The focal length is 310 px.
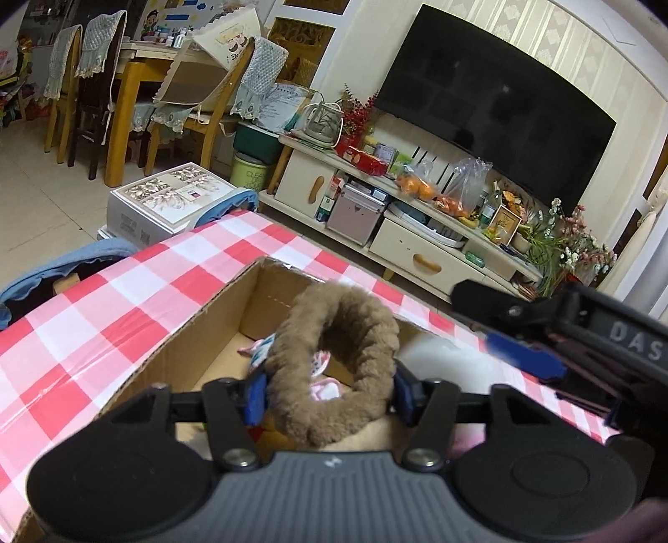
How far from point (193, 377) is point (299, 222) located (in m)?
1.353

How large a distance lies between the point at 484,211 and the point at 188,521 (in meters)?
1.515

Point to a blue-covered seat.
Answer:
[63,267]

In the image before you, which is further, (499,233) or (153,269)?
(499,233)

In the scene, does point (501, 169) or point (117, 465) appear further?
point (501, 169)

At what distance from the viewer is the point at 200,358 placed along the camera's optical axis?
219 mm

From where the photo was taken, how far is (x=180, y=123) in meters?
1.197

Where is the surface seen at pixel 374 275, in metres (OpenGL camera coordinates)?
(0.195, 0.088, -1.430)

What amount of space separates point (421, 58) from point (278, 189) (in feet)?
3.143

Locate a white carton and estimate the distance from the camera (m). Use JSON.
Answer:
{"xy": [167, 201], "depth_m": 0.458}

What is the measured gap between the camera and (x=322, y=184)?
133.3cm

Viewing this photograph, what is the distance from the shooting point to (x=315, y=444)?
10.0 centimetres

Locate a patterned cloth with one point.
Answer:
(261,353)

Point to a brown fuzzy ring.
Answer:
(330,422)

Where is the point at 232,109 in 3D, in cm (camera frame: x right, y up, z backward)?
(-45.0, 83.1, -117.7)

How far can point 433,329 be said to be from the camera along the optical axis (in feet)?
1.529

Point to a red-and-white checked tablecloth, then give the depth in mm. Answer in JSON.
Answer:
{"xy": [125, 301], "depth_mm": 270}

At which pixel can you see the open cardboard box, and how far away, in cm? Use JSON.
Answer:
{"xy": [201, 334], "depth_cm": 19.6}

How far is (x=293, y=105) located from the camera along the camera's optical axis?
139.5 cm

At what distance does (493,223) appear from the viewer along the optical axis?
1.237 meters

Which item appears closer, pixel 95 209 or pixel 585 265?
pixel 95 209

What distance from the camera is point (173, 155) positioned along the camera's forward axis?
1.616m

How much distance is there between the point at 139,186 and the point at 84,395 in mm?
402
